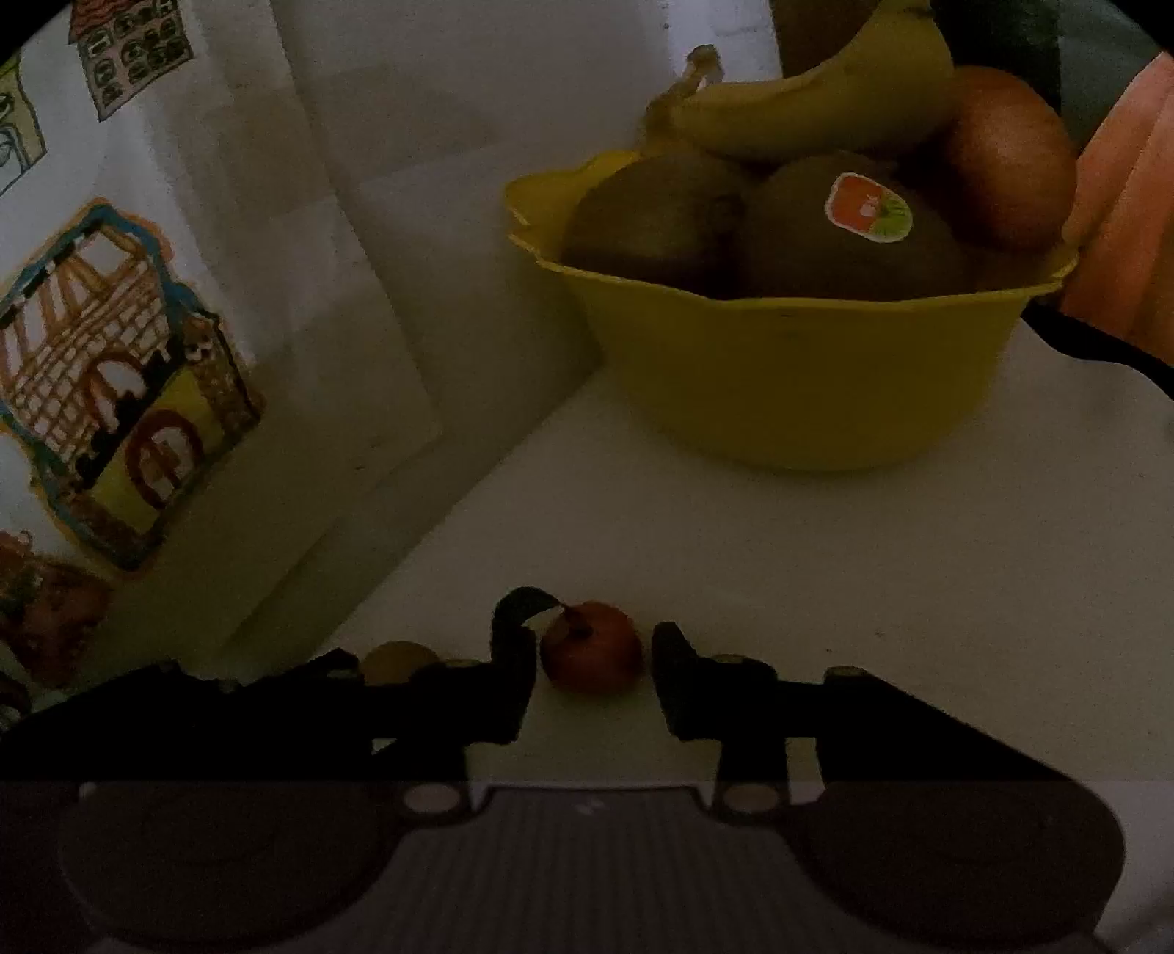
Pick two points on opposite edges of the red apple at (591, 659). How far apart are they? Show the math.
Actual span ≈ 2.7 cm
Edge pixels: (591, 601), (591, 693)
Apparent span = 693 - 601 = 92 px
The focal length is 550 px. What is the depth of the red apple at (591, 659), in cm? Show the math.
Depth = focal length * actual span / apparent span = 550 * 2.7 / 92 = 16.1 cm
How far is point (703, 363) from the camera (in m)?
0.142
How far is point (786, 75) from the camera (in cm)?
20.3
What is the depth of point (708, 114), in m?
0.159
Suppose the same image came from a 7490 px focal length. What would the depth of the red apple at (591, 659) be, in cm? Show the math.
Depth = focal length * actual span / apparent span = 7490 * 2.7 / 92 = 219.8 cm
